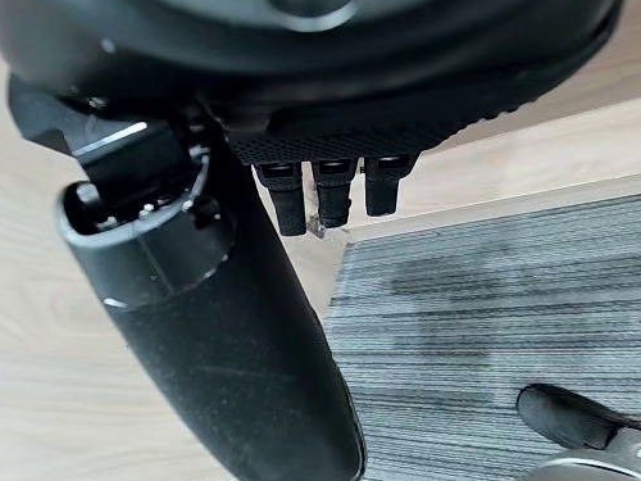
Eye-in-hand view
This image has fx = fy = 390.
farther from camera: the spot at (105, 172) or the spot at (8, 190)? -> the spot at (8, 190)
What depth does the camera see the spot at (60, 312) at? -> 33.5 centimetres
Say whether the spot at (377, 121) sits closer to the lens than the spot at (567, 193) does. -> yes
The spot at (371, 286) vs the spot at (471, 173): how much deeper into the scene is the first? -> 9.9 centimetres
